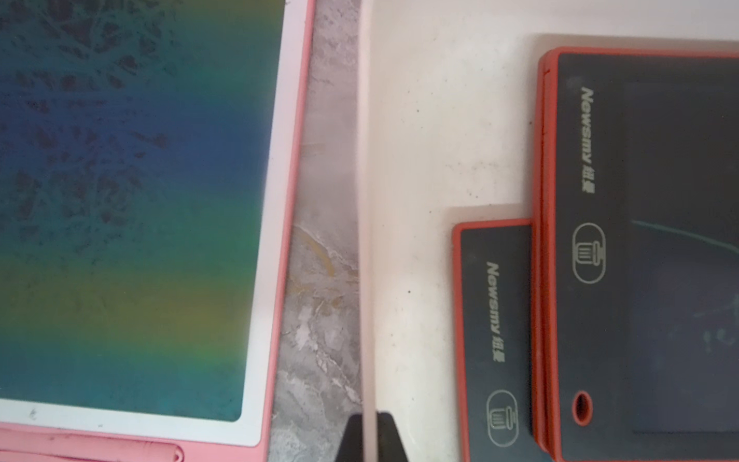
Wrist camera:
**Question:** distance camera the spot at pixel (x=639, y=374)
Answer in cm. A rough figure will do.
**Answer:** It's roughly 13 cm from the lens.

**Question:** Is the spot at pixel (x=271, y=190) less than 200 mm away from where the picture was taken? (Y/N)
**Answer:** Y

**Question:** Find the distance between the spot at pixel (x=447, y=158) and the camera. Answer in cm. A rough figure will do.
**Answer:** Around 15 cm.

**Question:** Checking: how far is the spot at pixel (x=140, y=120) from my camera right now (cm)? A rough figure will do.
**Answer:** Estimated at 14 cm.

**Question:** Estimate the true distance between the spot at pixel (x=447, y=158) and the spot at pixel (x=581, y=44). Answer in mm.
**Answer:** It's about 73 mm.

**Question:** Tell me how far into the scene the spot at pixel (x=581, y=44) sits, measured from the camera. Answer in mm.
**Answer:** It's about 146 mm away.

